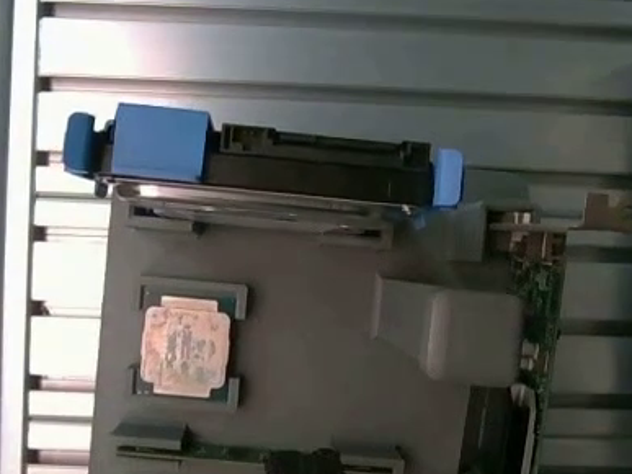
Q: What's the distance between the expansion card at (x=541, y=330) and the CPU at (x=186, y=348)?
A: About 16.5 cm.
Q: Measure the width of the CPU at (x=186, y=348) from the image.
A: I'd put it at 4.5 cm.
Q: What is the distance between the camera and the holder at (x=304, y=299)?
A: It's about 33.6 cm away.
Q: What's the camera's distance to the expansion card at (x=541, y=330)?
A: Its depth is about 26.7 cm.
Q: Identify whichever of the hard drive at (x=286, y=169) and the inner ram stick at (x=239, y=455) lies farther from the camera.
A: That's the inner ram stick.
